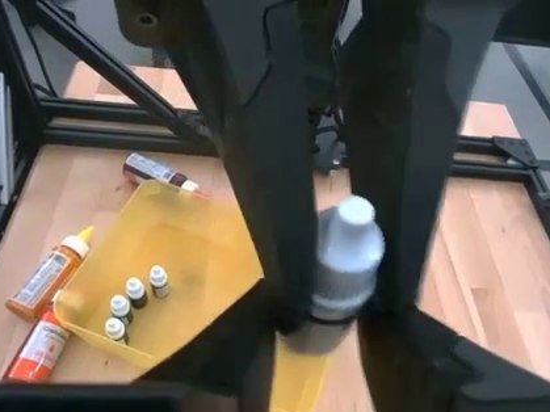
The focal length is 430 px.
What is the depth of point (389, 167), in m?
0.09
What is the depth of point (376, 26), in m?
0.10
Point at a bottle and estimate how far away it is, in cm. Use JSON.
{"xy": [28, 303], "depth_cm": 41.6}
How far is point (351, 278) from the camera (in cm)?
7.9
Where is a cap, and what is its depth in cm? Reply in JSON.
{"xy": [135, 289], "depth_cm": 43.7}
